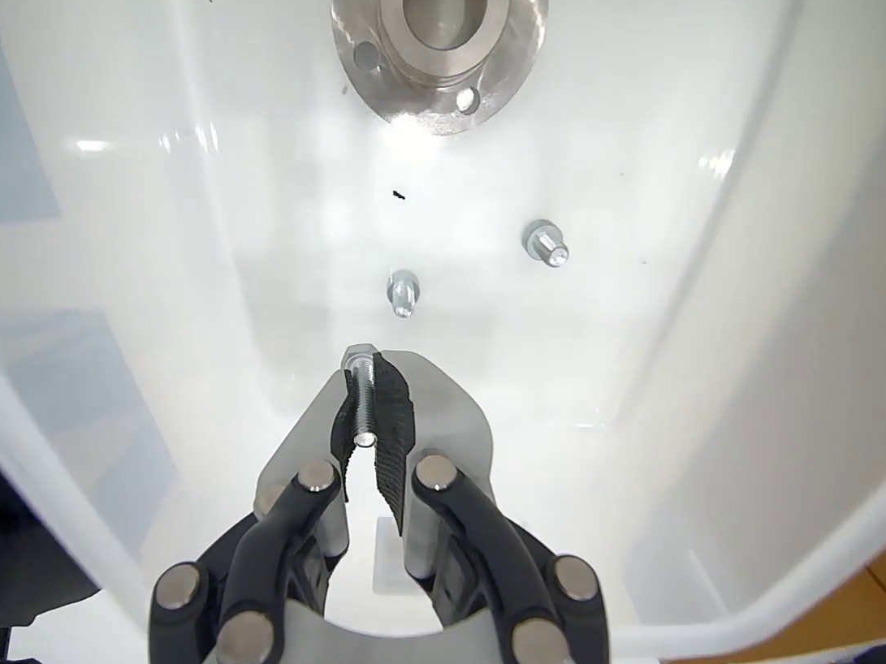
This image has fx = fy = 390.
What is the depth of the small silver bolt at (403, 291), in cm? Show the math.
True size ~ 1.8 cm
Endpoints: (403, 269), (403, 317)
Size in pixels = 317 - 269 = 48 px
Distance from the camera = focal length * true size / size in pixels = 390 * 1.8 / 48 = 14.6 cm
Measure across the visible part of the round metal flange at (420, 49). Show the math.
True size ~ 5.4 cm
Endpoints: (337, 49), (538, 49)
Size in pixels = 538 - 337 = 201 px
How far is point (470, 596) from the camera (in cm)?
7.4
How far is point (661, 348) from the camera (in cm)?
16.3
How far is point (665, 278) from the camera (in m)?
0.144
